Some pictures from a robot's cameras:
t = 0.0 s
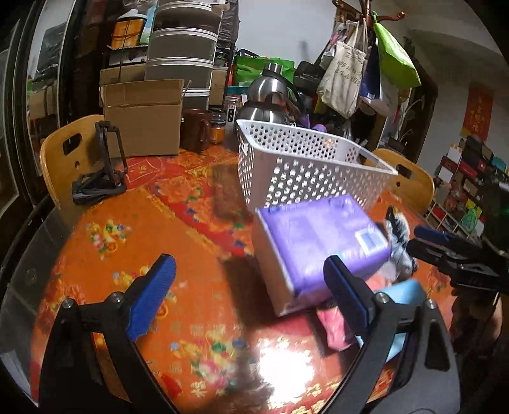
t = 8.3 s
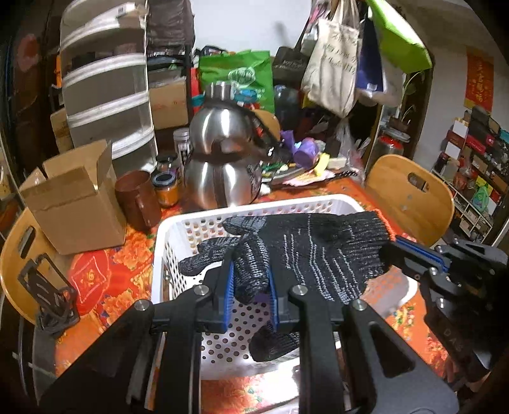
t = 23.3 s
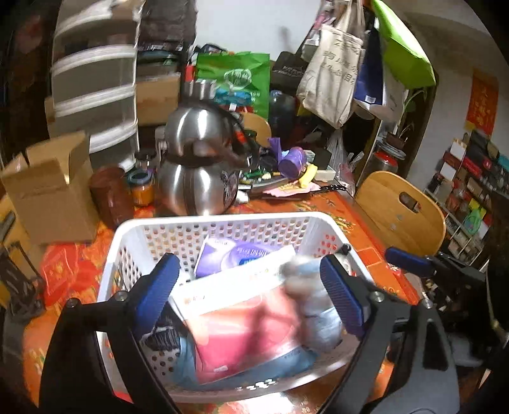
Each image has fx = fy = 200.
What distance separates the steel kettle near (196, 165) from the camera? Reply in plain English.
I'd say 31.6 cm.
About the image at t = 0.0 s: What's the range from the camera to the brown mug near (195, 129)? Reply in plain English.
It's roughly 48.7 cm from the lens.
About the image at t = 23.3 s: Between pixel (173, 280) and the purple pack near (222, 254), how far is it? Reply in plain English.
About 12.1 cm.
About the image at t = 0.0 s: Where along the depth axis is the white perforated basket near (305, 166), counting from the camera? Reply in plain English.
It's roughly 25.3 cm from the lens.
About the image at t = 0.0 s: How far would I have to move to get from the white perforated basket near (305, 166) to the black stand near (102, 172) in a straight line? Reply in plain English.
Looks like 35.0 cm.
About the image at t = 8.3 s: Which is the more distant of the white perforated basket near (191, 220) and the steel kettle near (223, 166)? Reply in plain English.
The steel kettle, by depth.
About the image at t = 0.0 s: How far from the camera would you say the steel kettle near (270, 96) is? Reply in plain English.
I'd say 46.9 cm.
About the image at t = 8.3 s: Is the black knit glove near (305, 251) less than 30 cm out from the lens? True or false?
True.
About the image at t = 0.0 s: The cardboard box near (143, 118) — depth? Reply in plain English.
I'd say 39.0 cm.
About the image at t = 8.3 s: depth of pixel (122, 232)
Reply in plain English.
Roughly 35.3 cm.
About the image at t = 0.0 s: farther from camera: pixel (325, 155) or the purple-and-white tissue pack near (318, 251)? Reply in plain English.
Pixel (325, 155), by depth.
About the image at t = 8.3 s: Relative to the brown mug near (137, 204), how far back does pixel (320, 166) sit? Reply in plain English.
Around 22.0 cm, I think.
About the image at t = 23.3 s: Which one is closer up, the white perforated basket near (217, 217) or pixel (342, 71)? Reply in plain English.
Looks like the white perforated basket near (217, 217).
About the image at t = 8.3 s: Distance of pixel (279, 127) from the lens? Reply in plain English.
I'd say 90.5 cm.
